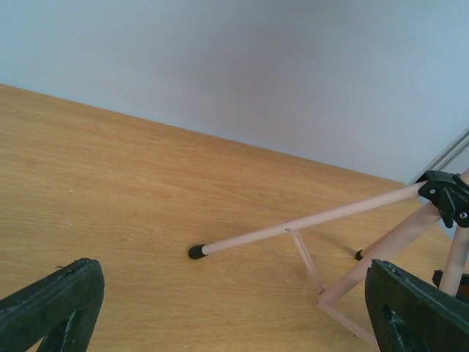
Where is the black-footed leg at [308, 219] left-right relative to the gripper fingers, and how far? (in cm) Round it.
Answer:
right 8 cm
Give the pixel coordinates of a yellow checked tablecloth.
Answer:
not found
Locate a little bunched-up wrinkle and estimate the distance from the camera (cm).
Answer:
not in frame
